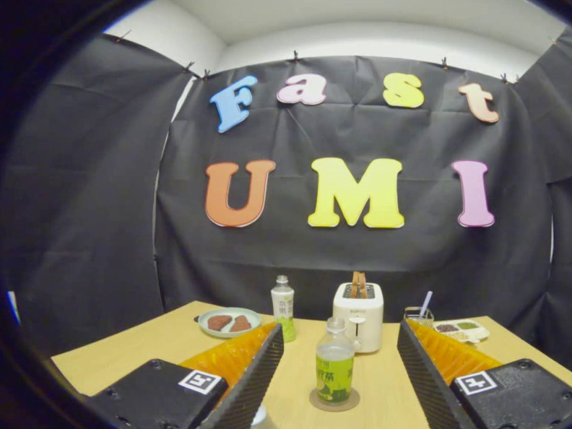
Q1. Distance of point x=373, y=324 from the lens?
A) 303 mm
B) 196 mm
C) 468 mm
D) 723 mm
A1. C

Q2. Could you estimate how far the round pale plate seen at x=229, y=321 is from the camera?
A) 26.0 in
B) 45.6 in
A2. A

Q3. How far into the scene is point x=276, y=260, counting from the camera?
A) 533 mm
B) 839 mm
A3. B

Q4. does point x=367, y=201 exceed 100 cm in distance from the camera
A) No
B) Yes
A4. A

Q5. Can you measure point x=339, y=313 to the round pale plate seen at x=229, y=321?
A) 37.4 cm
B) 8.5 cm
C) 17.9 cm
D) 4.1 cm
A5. A

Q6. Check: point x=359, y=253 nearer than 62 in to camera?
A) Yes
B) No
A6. A

